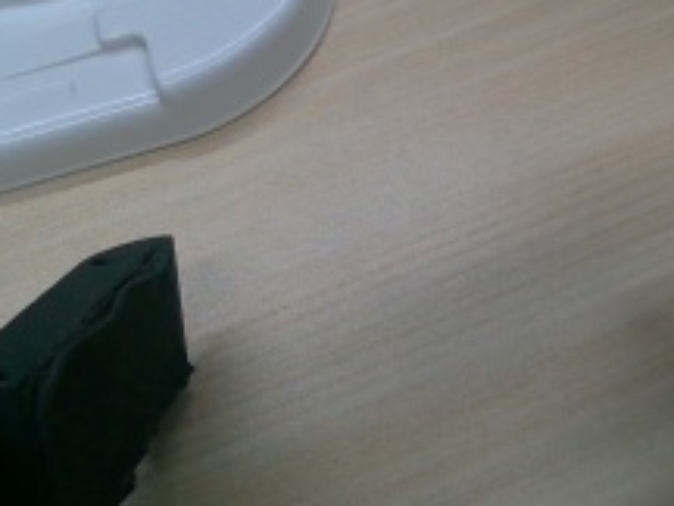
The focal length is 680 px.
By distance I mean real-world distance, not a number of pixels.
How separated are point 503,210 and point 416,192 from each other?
1.6cm

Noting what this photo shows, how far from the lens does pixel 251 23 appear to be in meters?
0.124

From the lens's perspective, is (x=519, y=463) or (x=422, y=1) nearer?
(x=519, y=463)

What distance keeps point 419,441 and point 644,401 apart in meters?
0.036

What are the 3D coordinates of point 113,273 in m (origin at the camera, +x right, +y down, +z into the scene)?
(-0.026, 0.002, 0.083)

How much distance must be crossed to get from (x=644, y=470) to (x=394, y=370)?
4.1cm

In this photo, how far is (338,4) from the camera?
141 millimetres

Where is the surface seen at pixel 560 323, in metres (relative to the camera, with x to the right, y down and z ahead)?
(0.037, 0.012, 0.109)

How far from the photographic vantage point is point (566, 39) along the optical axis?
13.4cm

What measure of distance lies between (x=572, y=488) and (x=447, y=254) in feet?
0.138

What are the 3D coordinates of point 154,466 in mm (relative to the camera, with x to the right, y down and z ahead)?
(-27, 32, 104)

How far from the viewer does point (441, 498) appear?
99 millimetres

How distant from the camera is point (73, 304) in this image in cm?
7.6

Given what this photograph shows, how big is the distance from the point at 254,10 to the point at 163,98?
0.023 m

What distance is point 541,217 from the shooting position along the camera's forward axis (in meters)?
0.117

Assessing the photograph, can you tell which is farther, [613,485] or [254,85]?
[254,85]

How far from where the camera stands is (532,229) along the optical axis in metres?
0.116

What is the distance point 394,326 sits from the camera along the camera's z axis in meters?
0.111

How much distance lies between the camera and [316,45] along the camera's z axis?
0.448 feet

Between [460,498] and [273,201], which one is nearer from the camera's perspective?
[460,498]
